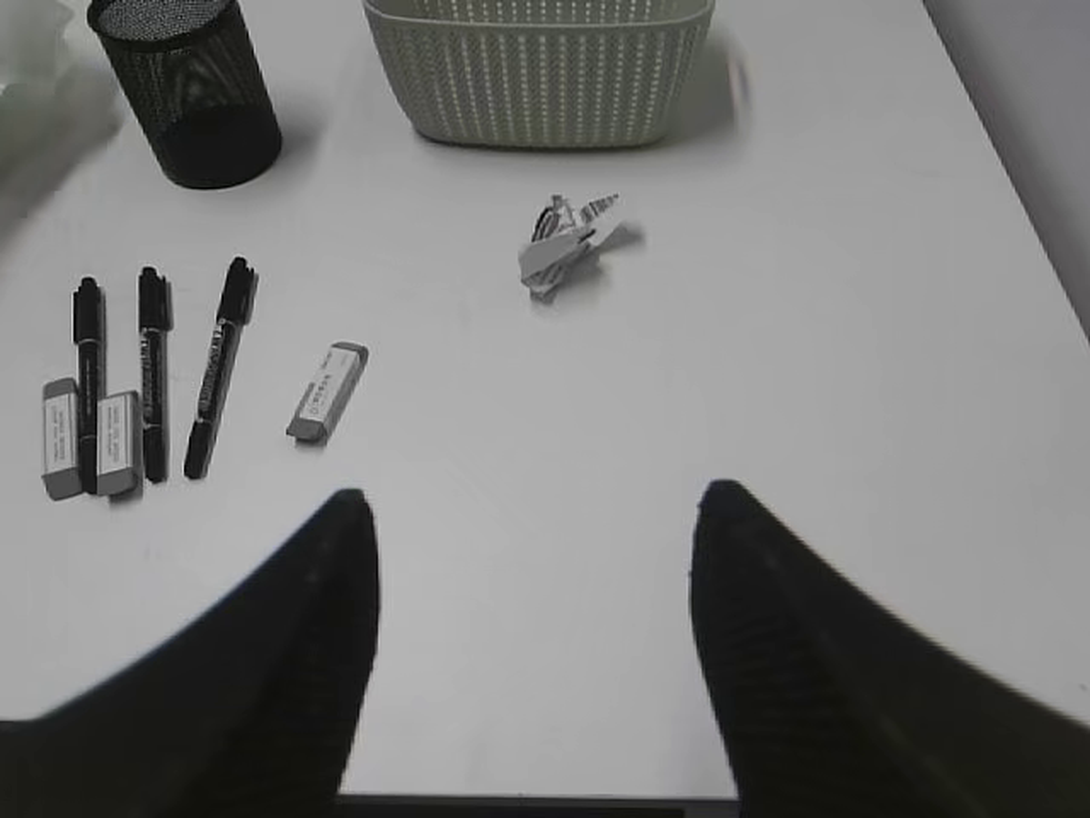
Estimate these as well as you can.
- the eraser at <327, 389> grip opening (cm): 2.1
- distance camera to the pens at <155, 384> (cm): 41.1
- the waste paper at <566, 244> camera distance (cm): 43.3
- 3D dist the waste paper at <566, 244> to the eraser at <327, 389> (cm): 14.1
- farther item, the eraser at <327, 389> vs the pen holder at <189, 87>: pen holder
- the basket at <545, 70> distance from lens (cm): 46.7
